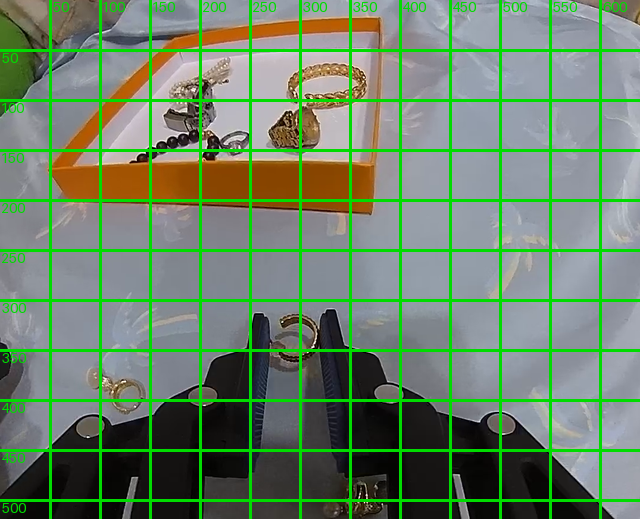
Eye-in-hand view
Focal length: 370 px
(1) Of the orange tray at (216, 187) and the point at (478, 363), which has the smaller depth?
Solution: the point at (478, 363)
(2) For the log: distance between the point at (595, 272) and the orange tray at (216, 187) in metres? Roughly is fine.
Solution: approximately 0.20 meters
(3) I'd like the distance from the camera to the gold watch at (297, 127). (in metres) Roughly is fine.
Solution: approximately 0.20 meters
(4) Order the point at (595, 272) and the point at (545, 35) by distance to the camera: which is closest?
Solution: the point at (595, 272)
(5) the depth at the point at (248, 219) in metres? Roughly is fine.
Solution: approximately 0.18 meters
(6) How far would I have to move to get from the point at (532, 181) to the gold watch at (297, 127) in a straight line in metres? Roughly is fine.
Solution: approximately 0.14 meters
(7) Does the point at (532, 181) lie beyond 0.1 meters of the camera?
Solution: yep
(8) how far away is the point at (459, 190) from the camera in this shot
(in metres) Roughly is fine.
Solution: approximately 0.18 meters
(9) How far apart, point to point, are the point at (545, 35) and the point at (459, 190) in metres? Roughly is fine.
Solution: approximately 0.23 meters
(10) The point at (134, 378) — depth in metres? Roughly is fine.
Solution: approximately 0.14 meters
